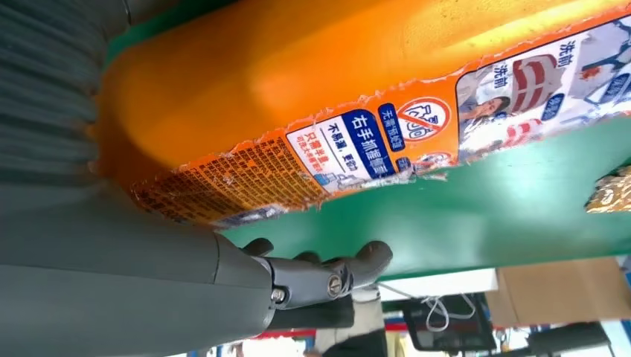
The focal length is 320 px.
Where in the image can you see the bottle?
(298, 82)

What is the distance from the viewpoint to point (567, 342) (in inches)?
24.99
